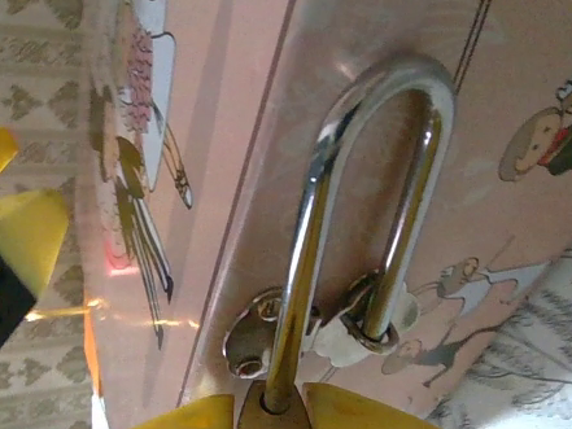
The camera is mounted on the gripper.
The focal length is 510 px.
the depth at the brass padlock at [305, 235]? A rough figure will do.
From the lens, the brass padlock at [305, 235] is about 0.09 m away.
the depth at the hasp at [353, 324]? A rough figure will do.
From the lens, the hasp at [353, 324] is about 0.11 m away.
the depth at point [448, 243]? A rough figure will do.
From the lens, point [448, 243] is about 0.12 m away.
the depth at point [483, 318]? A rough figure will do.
From the lens, point [483, 318] is about 0.14 m away.
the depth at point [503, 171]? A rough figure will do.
From the lens, point [503, 171] is about 0.11 m away.
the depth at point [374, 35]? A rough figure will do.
From the lens, point [374, 35] is about 0.08 m away.
